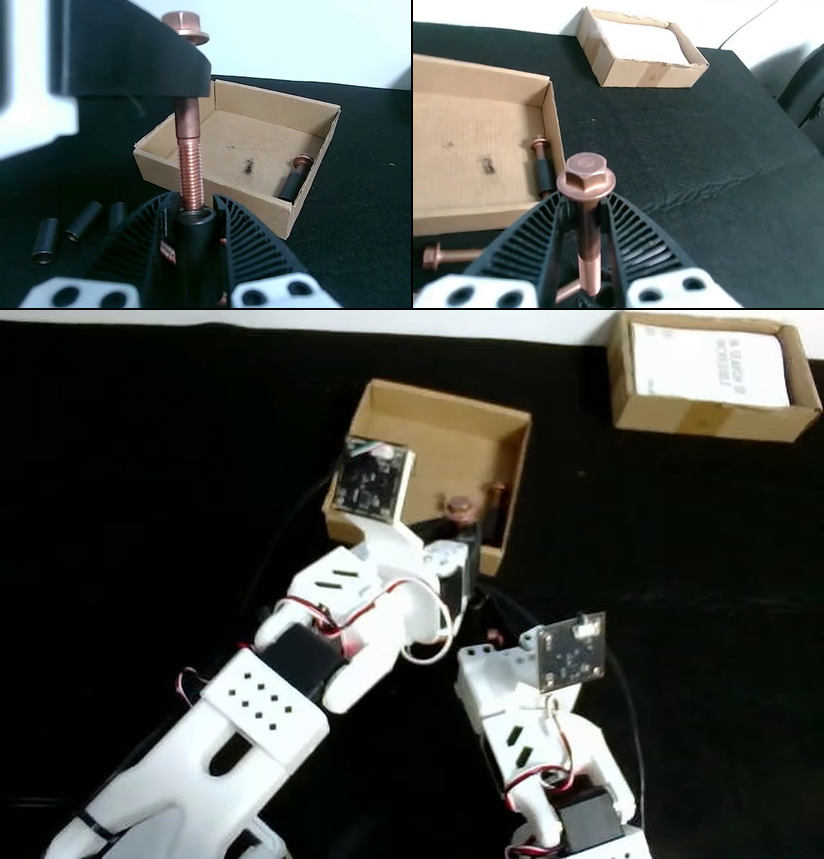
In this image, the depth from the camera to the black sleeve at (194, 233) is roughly 0.112 m.
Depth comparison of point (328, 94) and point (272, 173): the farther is point (328, 94).
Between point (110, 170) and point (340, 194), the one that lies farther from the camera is point (110, 170).
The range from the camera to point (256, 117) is 0.358 m.
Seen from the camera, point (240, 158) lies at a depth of 0.308 m.
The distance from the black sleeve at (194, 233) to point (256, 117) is 0.265 m.
